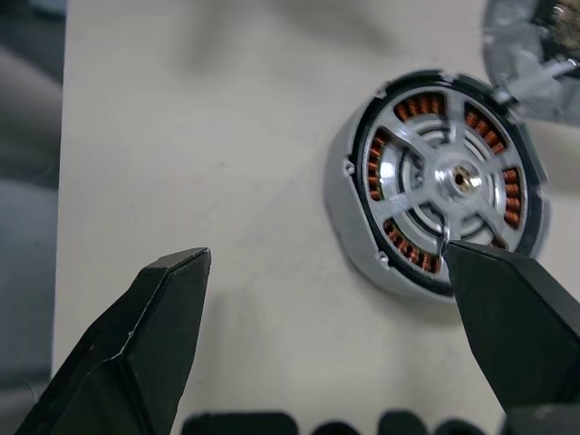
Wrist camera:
distance camera to the motor housing seen at (439, 180) (mm) = 142
distance from camera to the spot at (507, 369) (mm) = 73
the spot at (503, 334) distance to camera (mm) = 75
measured depth of the spot at (292, 130) (mm) = 160
nearer to lens (the spot at (534, 302) / the spot at (436, 199)) = spot at (534, 302)
